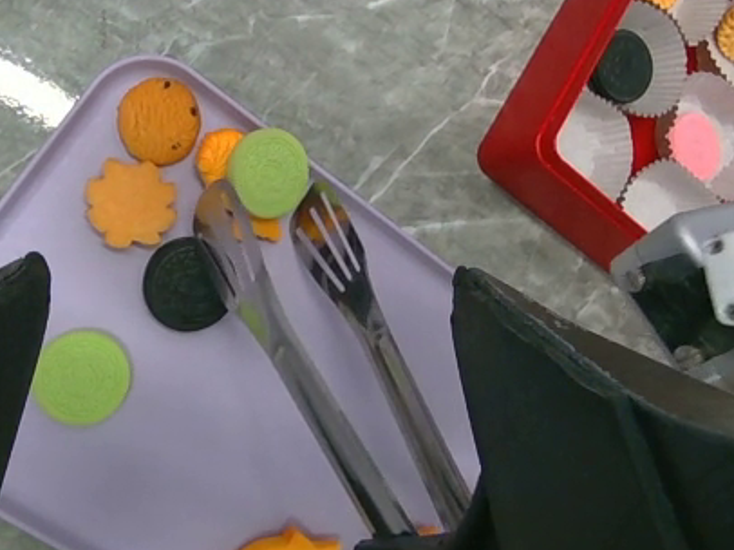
Would the black disc located at column 179, row 293 remain out ahead of the end effector after it moves 4 centimetres forward? -> Yep.
Suppose you drive the end effector forward by 9.3 centimetres. Would you still come up short of the purple tray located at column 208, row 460? -> Nope.
Determine if the purple tray is positioned left of the end effector. -> Yep.
